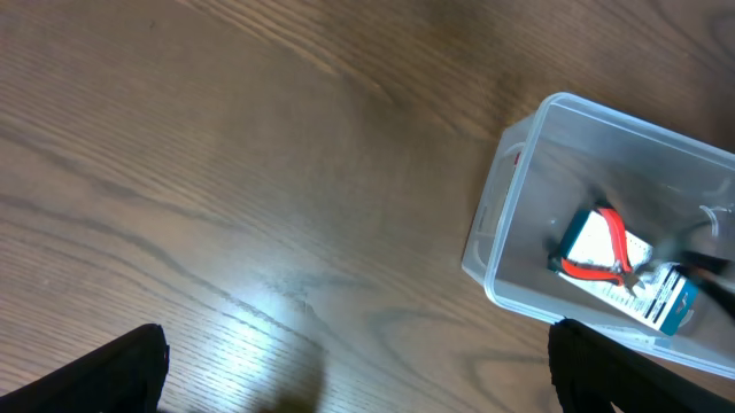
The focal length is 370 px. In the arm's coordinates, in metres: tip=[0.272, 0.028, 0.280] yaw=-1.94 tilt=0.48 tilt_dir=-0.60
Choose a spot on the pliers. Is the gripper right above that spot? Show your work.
Pliers: pixel (618, 274)
Where the gripper would land: (335, 243)
Gap right in the image ≈ 0.290 m
Gap up in the image ≈ -0.031 m
Image right, in the arm's axes = (cos(yaw), sin(yaw)) = (cos(-1.94), sin(-1.94)) = (-0.361, -0.933)
Image up, in the arm's axes = (-sin(yaw), cos(yaw)) = (0.933, -0.361)
Move = gap right * image right + gap up * image up = 0.290 * (-0.361, -0.933) + (-0.031) * (0.933, -0.361) = (-0.134, -0.259) m
Goal = tip + move = (0.272, 0.028) + (-0.134, -0.259) = (0.138, -0.231) m
Length of the move = sqrt((-0.134)^2 + (-0.259)^2) = 0.292 m
Lined up (within 0.02 m)? 0.292 >= 0.02, so no
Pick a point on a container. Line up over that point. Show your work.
Container: pixel (580, 147)
Where the gripper would land: (335, 243)
Gap right in the image ≈ 0.258 m
Gap up in the image ≈ 0.103 m
Image right, in the arm's axes = (cos(yaw), sin(yaw)) = (cos(-1.94), sin(-1.94)) = (-0.361, -0.933)
Image up, in the arm's axes = (-sin(yaw), cos(yaw)) = (0.933, -0.361)
Move = gap right * image right + gap up * image up = 0.258 * (-0.361, -0.933) + 0.103 * (0.933, -0.361) = (0.003, -0.278) m
Goal = tip + move = (0.272, 0.028) + (0.003, -0.278) = (0.275, -0.250) m
Length of the move = sqrt(0.003^2 + (-0.278)^2) = 0.278 m
Already lined up (within 0.02 m)? 0.278 >= 0.02, so no
